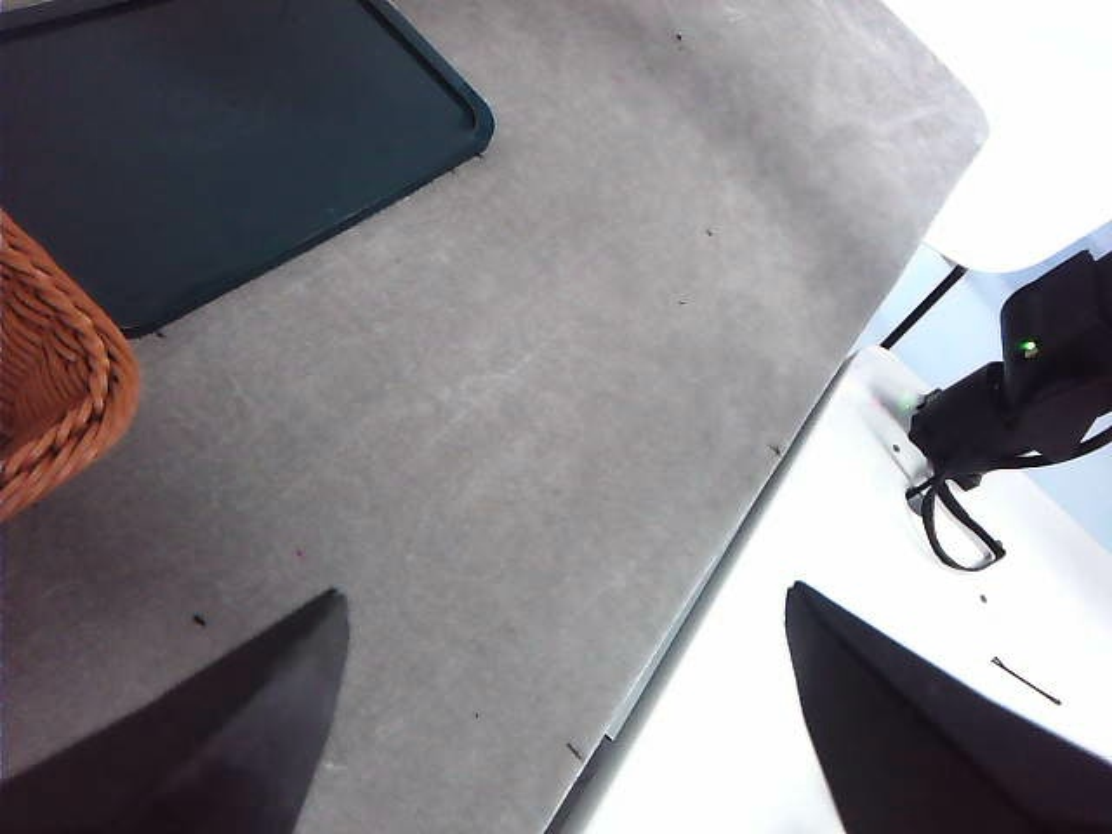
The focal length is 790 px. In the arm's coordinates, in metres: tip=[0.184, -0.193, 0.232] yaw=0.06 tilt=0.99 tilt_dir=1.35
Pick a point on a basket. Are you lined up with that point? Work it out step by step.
Basket: at (66, 364)
Going straight down, the gripper lands at: (345, 796)
Offset right in the picture ≈ -0.119 m
Offset up in the picture ≈ 0.116 m
Picture right, in the arm's axes = (cos(yaw), sin(yaw)) = (cos(0.06), sin(0.06)) = (0.998, 0.060)
Picture up, in the arm's axes = (-sin(yaw), cos(yaw)) = (-0.060, 0.998)
Move = offset right × picture right + offset up × picture up = -0.119 × (0.998, 0.060) + 0.116 × (-0.060, 0.998) = (-0.126, 0.109) m
Goal = tip + move = (0.184, -0.193) + (-0.126, 0.109) = (0.058, -0.084) m
Length of the move = √((-0.126)² + 0.109²) = 0.167 m
Lined up (within 0.02 m)? 0.167 ≥ 0.02, so no
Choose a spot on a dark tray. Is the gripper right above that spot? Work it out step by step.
Dark tray: at (191, 139)
Going straight down, the gripper lands at: (345, 796)
Offset right in the picture ≈ -0.119 m
Offset up in the picture ≈ 0.277 m
Picture right, in the arm's axes = (cos(yaw), sin(yaw)) = (cos(0.06), sin(0.06)) = (0.998, 0.060)
Picture up, in the arm's axes = (-sin(yaw), cos(yaw)) = (-0.060, 0.998)
Move = offset right × picture right + offset up × picture up = -0.119 × (0.998, 0.060) + 0.277 × (-0.060, 0.998) = (-0.135, 0.269) m
Goal = tip + move = (0.184, -0.193) + (-0.135, 0.269) = (0.049, 0.076) m
Length of the move = √((-0.135)² + 0.269²) = 0.301 m
Lined up (within 0.02 m)? 0.301 ≥ 0.02, so no
